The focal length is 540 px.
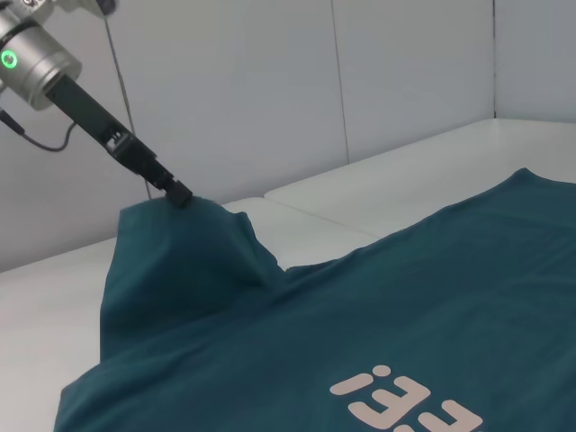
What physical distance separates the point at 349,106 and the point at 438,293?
59.5 cm

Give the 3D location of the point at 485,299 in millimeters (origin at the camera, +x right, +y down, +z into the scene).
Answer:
(173, 73, 495)

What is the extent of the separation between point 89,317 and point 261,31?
546 millimetres

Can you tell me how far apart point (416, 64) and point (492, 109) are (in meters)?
0.248

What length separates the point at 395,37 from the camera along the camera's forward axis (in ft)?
3.444

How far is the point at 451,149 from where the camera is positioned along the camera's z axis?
3.379 feet

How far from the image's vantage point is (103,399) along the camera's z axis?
42.4 cm

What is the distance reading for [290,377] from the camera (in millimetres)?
426

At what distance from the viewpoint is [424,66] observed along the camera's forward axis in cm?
110.2

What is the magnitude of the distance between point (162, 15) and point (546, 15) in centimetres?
72.5

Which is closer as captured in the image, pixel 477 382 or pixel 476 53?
pixel 477 382

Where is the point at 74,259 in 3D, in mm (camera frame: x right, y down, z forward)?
(-312, 59, 782)

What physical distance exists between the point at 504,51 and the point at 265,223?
0.697m

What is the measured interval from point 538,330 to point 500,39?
89.0 centimetres

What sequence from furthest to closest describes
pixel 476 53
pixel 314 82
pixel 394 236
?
pixel 476 53, pixel 314 82, pixel 394 236

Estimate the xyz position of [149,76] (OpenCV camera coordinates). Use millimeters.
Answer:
(-219, -215, 837)

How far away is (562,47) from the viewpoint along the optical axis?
3.439 ft

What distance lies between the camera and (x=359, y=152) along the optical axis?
3.539 feet

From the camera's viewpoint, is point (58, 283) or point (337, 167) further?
point (337, 167)

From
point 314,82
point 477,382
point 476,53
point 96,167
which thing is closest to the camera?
point 477,382

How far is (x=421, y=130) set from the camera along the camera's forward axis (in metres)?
1.142

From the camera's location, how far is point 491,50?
1177 mm

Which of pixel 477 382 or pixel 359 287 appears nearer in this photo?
pixel 477 382
